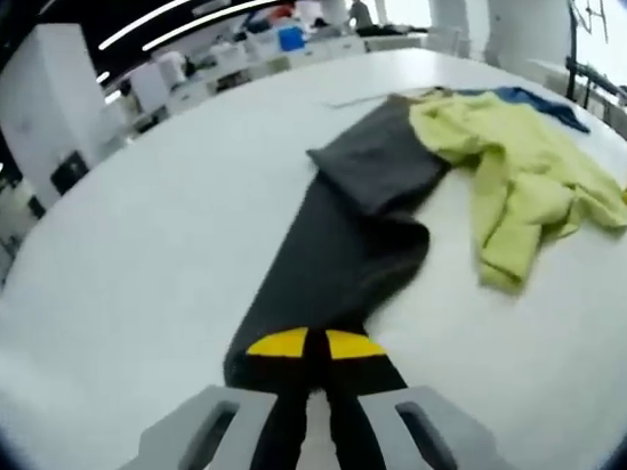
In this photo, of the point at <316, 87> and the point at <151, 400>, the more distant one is the point at <316, 87>.
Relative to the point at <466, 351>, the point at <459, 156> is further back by 0.091m.
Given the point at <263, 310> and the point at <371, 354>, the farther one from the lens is the point at <263, 310>.
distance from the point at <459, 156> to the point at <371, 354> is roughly 0.197m
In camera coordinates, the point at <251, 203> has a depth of 0.225m.
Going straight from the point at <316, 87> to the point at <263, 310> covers 0.517m.
